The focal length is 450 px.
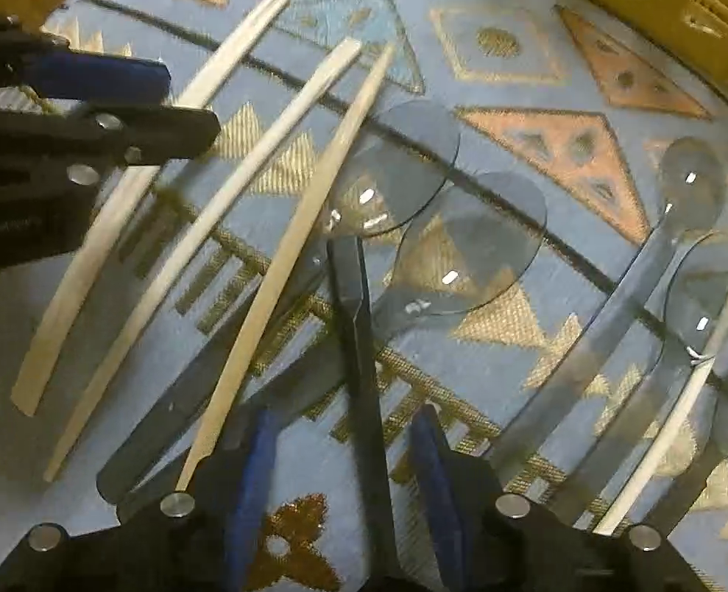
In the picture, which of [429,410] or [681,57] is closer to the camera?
[429,410]

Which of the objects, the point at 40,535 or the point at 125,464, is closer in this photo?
the point at 40,535

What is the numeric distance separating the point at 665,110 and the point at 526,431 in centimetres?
14.7

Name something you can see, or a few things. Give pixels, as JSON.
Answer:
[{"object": "clear plastic spoons", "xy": [469, 244]}]

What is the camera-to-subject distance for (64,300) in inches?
5.62

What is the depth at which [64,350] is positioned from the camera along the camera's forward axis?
0.139 metres

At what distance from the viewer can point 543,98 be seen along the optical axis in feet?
0.501

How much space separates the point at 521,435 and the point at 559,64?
14.4 centimetres

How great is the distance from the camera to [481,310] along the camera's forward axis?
136mm

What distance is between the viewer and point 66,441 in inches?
5.20

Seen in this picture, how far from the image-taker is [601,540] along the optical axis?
0.224ft

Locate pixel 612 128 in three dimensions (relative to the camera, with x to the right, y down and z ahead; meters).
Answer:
(0.097, -0.066, 0.150)

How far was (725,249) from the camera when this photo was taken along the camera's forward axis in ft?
0.453

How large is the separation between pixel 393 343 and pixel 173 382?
7.1 centimetres

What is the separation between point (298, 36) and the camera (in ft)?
0.533

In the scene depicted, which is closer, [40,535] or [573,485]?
[40,535]

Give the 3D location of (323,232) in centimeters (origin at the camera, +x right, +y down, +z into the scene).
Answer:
(-1.3, -2.0, 14.4)

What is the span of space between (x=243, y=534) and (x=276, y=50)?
168 mm
